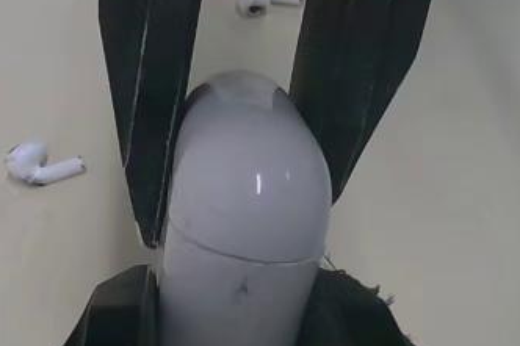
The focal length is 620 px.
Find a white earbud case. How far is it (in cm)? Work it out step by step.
Position in the image: (245, 246)
Edges: (166, 228), (323, 253)
Span in pixels = √((323 − 166)² + (253 − 228)²) = 159 px
Real span ≈ 2.0 cm
Depth = focal length × real span / span in pixels = 620 × 2.0 / 159 = 7.8 cm
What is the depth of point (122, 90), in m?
0.088
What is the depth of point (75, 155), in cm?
24.5
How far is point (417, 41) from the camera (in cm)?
9.0
